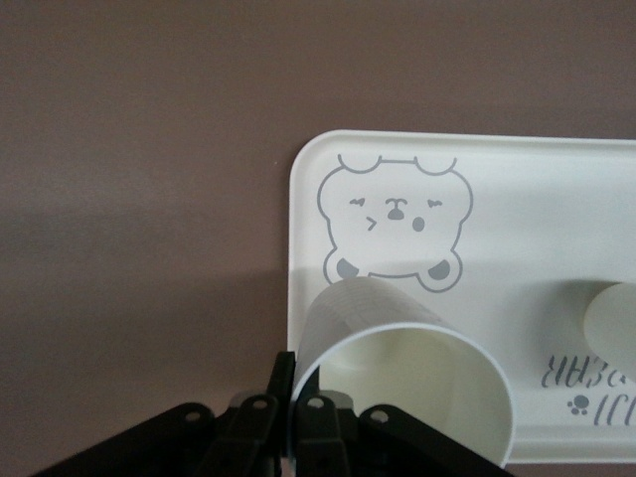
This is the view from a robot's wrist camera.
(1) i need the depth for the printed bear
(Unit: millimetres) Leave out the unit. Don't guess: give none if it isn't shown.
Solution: 256
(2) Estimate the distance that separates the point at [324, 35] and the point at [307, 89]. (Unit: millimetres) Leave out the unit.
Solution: 36
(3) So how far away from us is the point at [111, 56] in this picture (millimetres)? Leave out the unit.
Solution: 241
